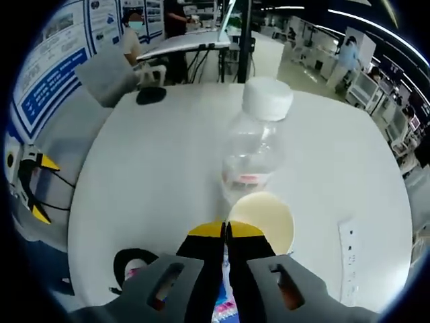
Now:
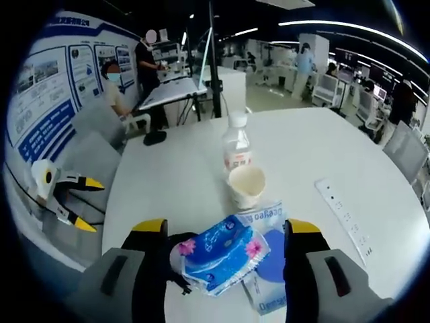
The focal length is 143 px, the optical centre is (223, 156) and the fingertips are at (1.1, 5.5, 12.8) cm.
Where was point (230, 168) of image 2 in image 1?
[229, 187]
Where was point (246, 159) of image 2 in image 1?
[260, 183]
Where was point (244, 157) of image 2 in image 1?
[257, 180]
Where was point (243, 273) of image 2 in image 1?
out of view
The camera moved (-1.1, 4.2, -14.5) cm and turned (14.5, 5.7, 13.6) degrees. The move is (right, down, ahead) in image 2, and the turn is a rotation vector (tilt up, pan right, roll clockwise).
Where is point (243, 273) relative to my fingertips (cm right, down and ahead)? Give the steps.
Match in image 1: out of view, so can't triangulate
Estimated depth: about 17.1 cm
Right of the camera: about 3.2 cm
Down from the camera: about 18.9 cm
From the fingertips = (right, down, depth) - fingertips = (3.2, 18.9, 17.1) - (1.1, 5.5, 12.8) = (2.1, 13.4, 4.3) cm
Between the fingers? no
